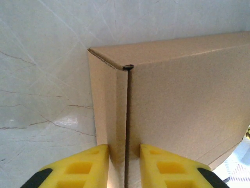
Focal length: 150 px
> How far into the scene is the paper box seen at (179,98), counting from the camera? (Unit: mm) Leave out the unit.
93
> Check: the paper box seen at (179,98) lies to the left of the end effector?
No.
